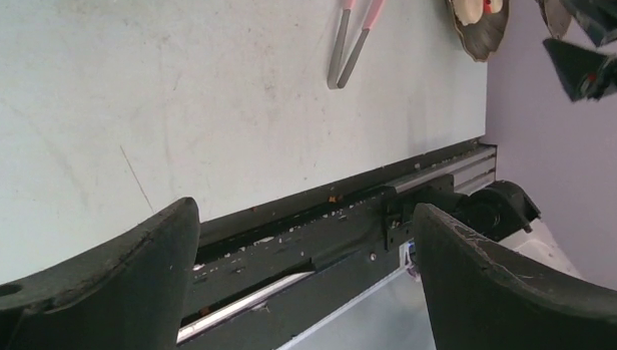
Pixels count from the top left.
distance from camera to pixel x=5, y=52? ~0.246 m
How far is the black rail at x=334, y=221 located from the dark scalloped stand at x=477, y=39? ~0.391 m
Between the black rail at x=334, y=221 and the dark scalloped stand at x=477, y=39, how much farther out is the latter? ~0.169 m
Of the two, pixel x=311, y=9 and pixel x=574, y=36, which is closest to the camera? pixel x=311, y=9
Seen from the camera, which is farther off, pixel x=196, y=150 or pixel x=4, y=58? pixel x=196, y=150
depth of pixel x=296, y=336 ~0.466 m
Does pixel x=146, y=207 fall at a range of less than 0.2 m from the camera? no
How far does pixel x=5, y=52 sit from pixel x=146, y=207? ~0.135 m
